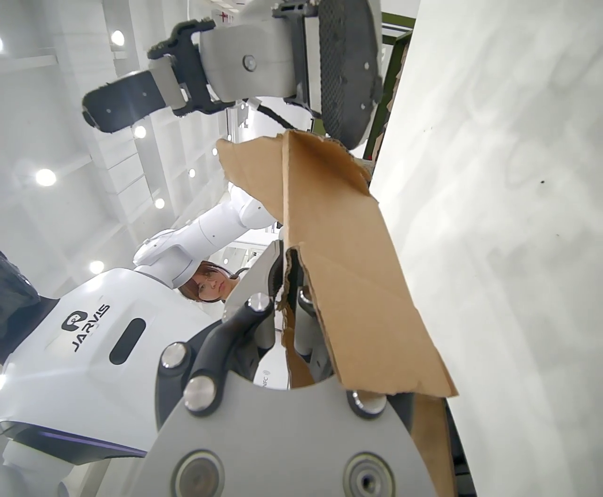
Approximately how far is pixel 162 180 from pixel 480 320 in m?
5.937

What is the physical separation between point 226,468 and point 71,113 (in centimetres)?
510.8

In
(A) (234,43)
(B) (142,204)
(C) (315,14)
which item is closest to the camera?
(C) (315,14)

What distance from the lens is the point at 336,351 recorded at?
0.060 meters

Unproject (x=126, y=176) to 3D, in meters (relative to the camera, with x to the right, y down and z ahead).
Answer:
(-3.207, -1.185, 4.166)

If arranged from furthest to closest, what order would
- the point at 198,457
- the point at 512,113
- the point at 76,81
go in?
the point at 76,81 > the point at 512,113 > the point at 198,457

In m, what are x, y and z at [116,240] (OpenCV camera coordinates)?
(-3.374, 0.039, 4.116)

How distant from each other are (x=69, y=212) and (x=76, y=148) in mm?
1064

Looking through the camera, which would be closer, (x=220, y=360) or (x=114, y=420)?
(x=220, y=360)

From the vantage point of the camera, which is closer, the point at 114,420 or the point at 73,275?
the point at 114,420

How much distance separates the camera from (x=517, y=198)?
20.0cm

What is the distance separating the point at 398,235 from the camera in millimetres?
445

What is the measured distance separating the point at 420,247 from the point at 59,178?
15.983 ft

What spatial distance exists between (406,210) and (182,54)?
1.351 ft

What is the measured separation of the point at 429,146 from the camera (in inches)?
14.16

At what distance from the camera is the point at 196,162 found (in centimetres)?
589.9

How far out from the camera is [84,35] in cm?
300.9

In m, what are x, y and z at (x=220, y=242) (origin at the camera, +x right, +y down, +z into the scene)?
(-0.171, 0.009, 0.512)

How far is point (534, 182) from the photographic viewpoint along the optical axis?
0.183m

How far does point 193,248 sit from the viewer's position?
51.2 cm

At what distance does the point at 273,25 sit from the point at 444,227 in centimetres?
31.3

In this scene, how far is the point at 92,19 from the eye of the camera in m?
3.028

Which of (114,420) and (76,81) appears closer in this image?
(114,420)
